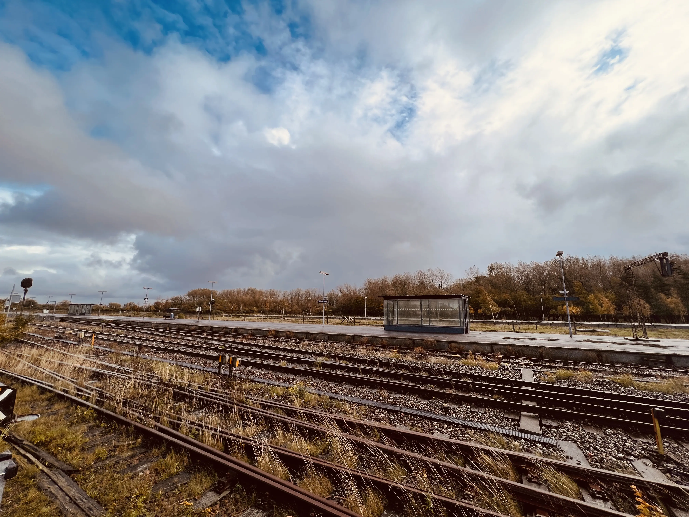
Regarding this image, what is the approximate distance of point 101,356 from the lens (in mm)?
15414

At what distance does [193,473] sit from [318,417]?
2966 mm

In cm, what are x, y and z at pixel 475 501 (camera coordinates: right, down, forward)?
(182, 338, 417)

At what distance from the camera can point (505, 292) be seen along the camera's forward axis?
6819 cm

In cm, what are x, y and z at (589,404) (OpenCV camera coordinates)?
(696, 416, 852)

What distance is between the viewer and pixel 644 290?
5747 centimetres

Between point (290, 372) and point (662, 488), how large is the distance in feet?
34.8

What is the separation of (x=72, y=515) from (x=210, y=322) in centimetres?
4424

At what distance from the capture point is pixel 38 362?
1295 centimetres

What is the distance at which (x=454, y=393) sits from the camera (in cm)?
929

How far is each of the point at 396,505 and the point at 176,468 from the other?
354 centimetres

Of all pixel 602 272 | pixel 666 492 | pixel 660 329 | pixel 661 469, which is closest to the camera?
pixel 666 492

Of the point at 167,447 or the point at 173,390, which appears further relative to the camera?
the point at 173,390

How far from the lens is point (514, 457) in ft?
17.3

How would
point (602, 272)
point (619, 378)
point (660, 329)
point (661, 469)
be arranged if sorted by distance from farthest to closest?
point (602, 272) > point (660, 329) > point (619, 378) > point (661, 469)

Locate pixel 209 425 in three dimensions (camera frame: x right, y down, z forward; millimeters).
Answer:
(-2740, 3385, 6082)

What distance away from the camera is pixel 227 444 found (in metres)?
5.71

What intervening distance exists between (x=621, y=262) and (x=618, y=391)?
83524 millimetres

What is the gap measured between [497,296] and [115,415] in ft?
229

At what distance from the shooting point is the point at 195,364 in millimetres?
13672

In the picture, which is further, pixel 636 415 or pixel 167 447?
pixel 636 415

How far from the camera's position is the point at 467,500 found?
431 cm

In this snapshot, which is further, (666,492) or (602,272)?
(602,272)
